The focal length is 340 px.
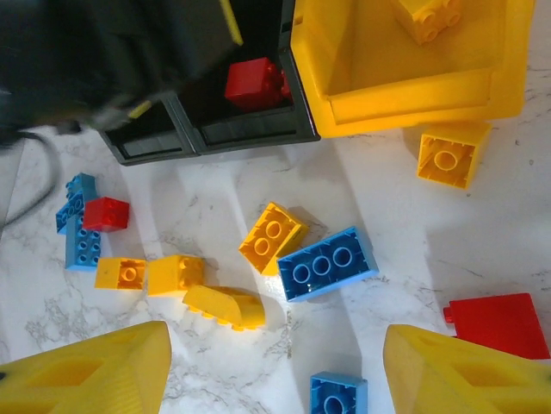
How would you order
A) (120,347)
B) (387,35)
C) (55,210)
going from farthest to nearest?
(55,210)
(387,35)
(120,347)

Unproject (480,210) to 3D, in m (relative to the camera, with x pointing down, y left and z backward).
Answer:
(0.001, -0.125, -0.205)

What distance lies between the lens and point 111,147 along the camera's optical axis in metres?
0.359

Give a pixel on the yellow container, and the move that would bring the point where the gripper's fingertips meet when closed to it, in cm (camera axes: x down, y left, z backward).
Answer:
(405, 86), offset (-10.9, -7.7, -10.8)

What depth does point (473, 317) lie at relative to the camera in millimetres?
182

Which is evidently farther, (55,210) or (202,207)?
(55,210)

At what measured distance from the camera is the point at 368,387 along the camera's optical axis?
0.217 m

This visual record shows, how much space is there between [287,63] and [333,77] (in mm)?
38

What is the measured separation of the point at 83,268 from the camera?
1.290 ft

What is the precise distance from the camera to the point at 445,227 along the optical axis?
0.214 metres

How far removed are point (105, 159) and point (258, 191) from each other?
0.879 ft

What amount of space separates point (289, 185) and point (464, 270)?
0.142 m

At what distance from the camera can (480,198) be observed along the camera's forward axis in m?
0.207

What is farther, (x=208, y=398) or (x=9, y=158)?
(x=9, y=158)

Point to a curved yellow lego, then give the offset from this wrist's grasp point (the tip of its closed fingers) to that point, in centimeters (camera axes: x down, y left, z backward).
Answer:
[224, 306], offset (3.6, 3.9, -16.0)

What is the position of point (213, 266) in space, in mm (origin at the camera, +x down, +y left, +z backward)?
(52, 56, -309)

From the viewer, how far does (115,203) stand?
0.382 meters

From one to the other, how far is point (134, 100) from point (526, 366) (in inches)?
6.28

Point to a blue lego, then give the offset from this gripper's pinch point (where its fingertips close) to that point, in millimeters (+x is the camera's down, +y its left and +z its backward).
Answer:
(327, 263), offset (1, -35, -140)

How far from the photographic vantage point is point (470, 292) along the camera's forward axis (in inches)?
7.82
